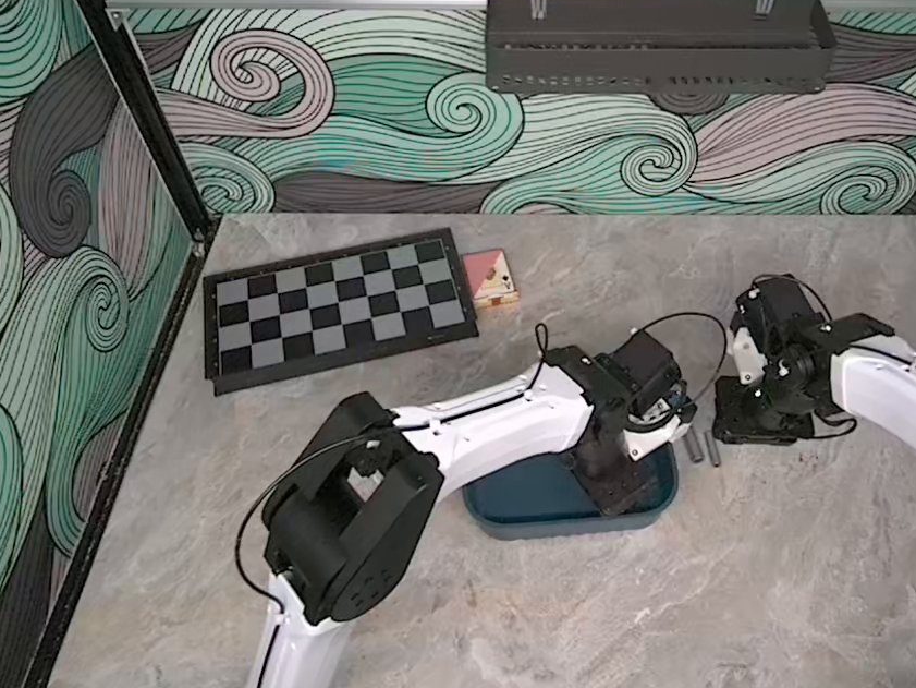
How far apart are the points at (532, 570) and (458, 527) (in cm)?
10.1
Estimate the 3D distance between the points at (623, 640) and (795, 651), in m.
0.180
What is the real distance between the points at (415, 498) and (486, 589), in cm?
43.0
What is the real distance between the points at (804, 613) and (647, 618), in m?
0.170
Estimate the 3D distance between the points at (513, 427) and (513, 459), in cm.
3.8
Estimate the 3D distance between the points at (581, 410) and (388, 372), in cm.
48.2
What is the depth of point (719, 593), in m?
0.872
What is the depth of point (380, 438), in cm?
54.4
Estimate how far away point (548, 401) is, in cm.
62.9
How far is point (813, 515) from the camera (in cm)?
93.0
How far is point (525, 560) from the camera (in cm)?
89.2
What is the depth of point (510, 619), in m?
0.853
